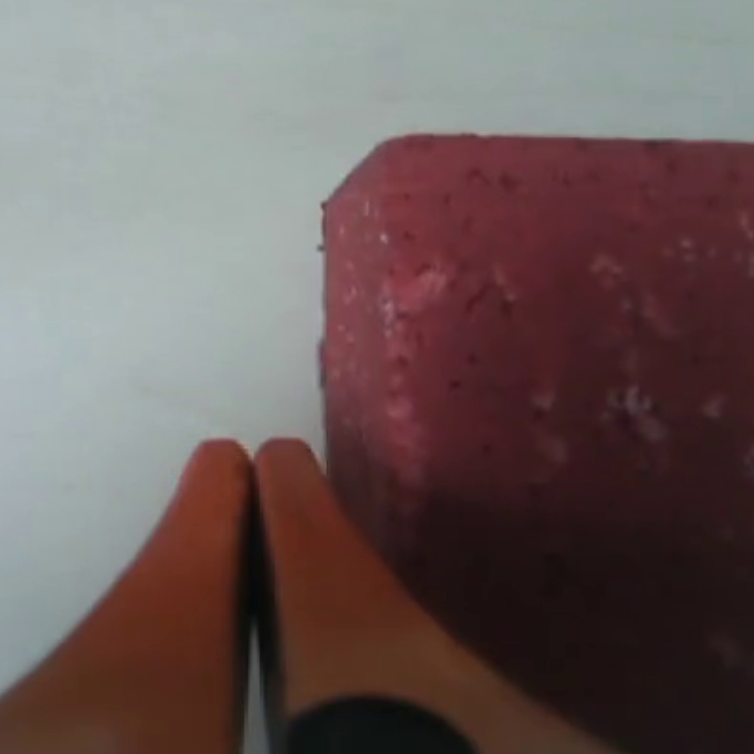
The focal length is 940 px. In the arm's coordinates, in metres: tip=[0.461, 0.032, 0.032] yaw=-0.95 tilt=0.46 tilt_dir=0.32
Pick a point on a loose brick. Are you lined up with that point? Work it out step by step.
Loose brick: pixel (588, 424)
Where the gripper would land: (208, 464)
Error right in the image ≈ 0.033 m
Error up in the image ≈ 0.013 m
Image right, in the arm's axes = (cos(yaw), sin(yaw)) = (cos(-0.95), sin(-0.95)) = (0.582, -0.813)
Image up, in the arm's axes = (-sin(yaw), cos(yaw)) = (0.813, 0.582)
Move = error right × image right + error up × image up = 0.033 × (0.582, -0.813) + 0.013 × (0.813, 0.582) = (0.030, -0.019) m
New position = tip + move = (0.461, 0.032) + (0.030, -0.019) = (0.491, 0.013) m
Distance to move = √(0.030² + (-0.019)²) = 0.036 m
Lined up (within 0.02 m)? 0.036 ≥ 0.02, so no
